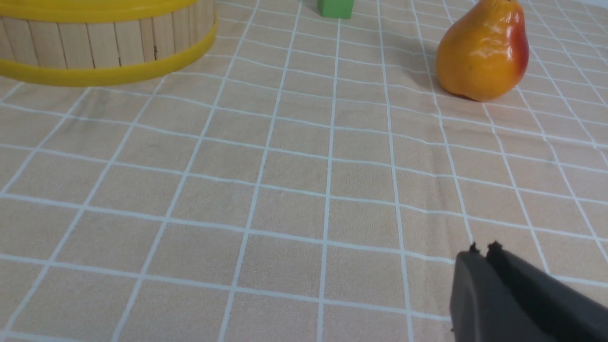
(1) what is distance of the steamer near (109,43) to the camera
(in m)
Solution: 0.332 m
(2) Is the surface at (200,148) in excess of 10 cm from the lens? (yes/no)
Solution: yes
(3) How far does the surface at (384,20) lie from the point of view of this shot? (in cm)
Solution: 52.7 cm
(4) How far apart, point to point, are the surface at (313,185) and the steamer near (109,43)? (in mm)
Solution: 192 mm
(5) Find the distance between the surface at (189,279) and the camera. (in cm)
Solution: 23.5 cm
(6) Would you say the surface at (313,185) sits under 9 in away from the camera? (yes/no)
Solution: no
